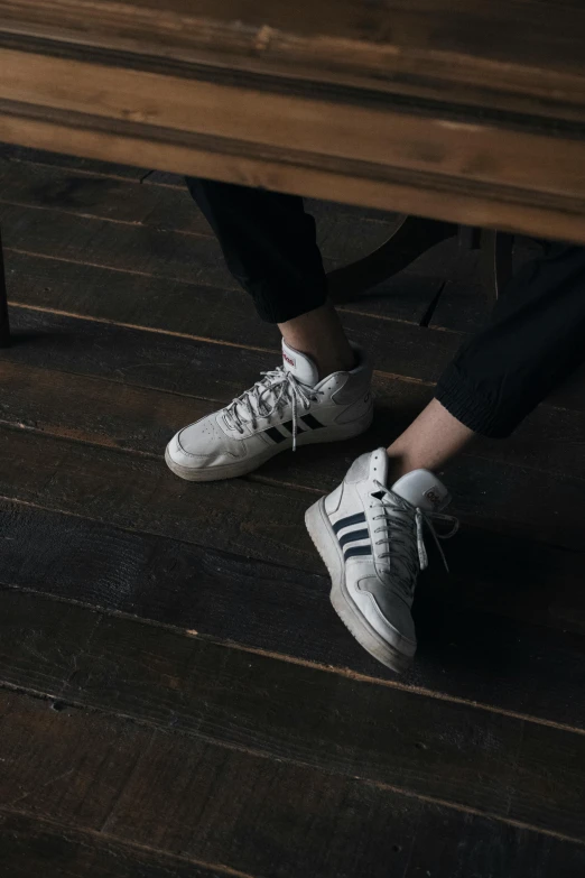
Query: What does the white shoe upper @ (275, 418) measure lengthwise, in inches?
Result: 12.0 inches.
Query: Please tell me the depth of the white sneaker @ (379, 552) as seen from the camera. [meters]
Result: 1.867 meters.
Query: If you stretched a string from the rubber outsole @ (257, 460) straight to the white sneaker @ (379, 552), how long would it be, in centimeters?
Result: 29.3 centimeters.
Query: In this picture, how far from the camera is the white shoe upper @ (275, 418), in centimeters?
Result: 208.4 centimeters.
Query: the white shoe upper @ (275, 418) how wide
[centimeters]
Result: 10.1 centimeters.
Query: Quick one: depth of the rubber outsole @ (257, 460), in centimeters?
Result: 208.9 centimeters.
